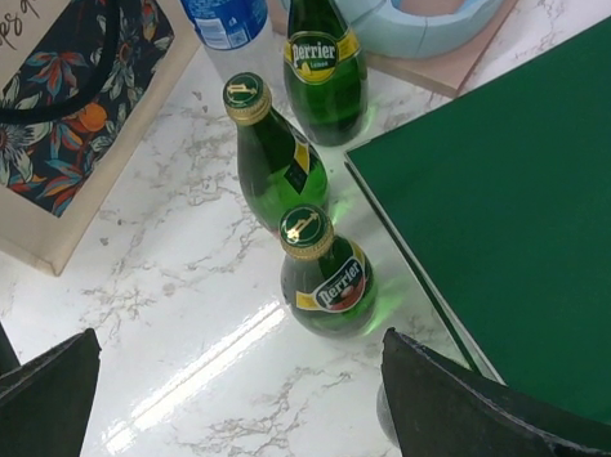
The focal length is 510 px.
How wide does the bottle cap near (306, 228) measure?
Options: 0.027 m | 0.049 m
0.027 m
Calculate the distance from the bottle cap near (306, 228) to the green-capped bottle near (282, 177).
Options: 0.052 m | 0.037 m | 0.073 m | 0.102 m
0.102 m
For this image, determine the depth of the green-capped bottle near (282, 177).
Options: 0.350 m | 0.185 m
0.350 m
